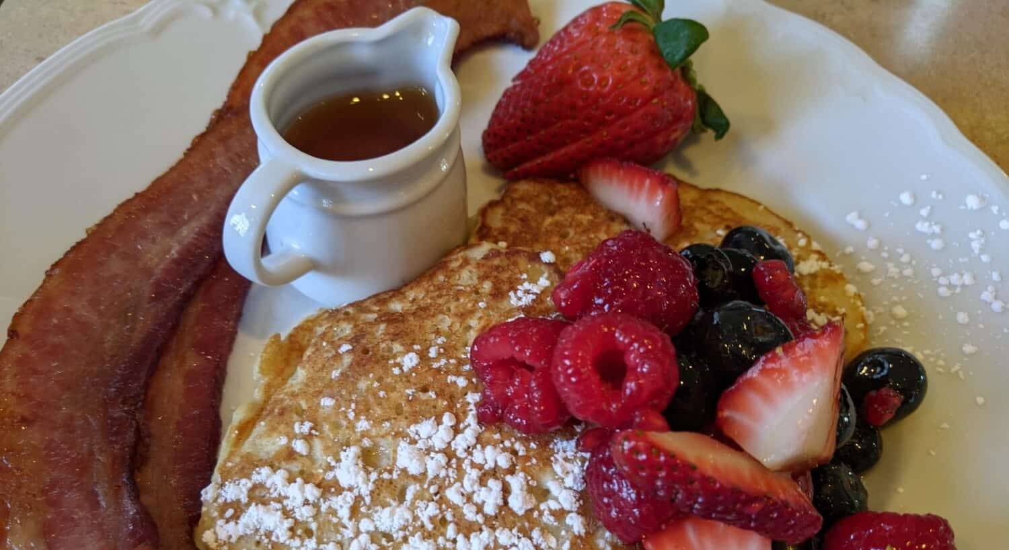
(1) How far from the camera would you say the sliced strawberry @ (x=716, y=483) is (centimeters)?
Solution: About 15.2 cm
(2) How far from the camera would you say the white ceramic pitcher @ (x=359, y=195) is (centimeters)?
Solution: About 18.3 cm
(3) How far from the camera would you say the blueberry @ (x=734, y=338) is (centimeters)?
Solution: About 17.3 cm
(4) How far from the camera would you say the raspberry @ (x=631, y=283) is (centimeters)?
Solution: About 17.4 cm
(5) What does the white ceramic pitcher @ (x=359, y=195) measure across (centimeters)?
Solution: About 6.3 cm
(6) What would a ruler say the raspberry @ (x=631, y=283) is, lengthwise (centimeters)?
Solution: About 2.5 cm
